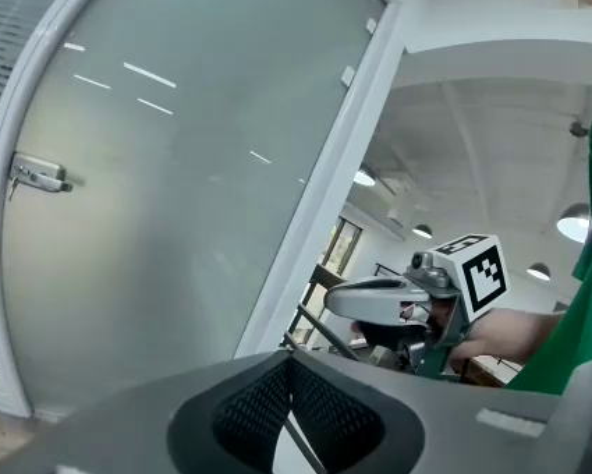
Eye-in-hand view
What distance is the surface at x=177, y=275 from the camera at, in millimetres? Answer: 614 millimetres
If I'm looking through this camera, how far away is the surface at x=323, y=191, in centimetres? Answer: 77.3 centimetres
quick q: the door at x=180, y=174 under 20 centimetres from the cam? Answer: No
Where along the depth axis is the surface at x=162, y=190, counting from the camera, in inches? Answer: 20.8 inches
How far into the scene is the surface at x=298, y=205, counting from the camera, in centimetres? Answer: 76.9 centimetres
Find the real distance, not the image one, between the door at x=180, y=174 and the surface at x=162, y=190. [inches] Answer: 2.6 inches
